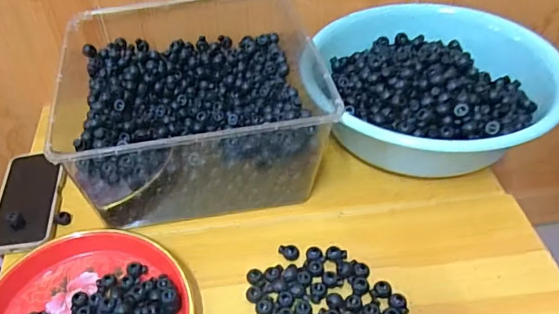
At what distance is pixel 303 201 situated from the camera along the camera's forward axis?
59.9 centimetres

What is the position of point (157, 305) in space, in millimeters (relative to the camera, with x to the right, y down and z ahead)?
(-123, 149, 473)

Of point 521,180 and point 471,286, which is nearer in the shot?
point 471,286

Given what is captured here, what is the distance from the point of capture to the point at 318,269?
521 mm

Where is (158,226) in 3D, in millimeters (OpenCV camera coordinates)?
(-144, 83, 568)

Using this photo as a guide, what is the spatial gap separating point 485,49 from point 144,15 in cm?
44.7

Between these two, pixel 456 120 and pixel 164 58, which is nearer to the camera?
pixel 456 120

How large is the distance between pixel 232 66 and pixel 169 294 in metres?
0.332

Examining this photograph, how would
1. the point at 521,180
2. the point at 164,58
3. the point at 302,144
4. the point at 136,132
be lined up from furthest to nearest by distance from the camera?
the point at 521,180 > the point at 164,58 > the point at 136,132 > the point at 302,144

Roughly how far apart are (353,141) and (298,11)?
0.192 meters

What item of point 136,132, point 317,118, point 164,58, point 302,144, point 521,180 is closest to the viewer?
point 317,118

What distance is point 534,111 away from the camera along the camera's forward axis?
617 millimetres

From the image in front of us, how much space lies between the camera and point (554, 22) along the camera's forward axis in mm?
777

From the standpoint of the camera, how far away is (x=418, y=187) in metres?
0.610

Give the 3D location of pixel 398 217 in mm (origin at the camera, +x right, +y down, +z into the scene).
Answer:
(131, 69, 572)

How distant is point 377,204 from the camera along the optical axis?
0.592 metres

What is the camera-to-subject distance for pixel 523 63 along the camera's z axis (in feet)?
2.131

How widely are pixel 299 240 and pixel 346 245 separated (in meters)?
0.051

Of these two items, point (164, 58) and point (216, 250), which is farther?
point (164, 58)

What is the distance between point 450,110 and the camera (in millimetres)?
575

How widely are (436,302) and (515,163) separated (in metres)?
0.595

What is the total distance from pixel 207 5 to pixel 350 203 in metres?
0.322

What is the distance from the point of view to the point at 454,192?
605mm
